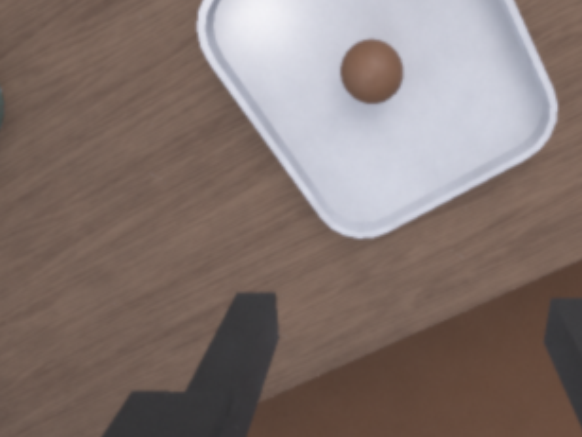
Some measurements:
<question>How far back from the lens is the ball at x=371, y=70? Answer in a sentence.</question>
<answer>I'd estimate 27.8 centimeters.</answer>
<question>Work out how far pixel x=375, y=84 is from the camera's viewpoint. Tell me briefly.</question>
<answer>28.0 centimeters or so.</answer>
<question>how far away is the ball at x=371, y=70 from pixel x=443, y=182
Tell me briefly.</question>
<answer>Around 10.6 centimeters, point to point.</answer>
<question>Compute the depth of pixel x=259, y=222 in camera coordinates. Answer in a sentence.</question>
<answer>Pixel x=259, y=222 sits about 38.3 centimeters away.</answer>
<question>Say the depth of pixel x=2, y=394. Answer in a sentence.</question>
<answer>It's 50.5 centimeters away.</answer>
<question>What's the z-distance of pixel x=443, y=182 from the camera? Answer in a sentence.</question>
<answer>I'd estimate 33.9 centimeters.</answer>
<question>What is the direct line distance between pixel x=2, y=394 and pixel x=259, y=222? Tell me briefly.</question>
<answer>Estimated: 29.2 centimeters.</answer>
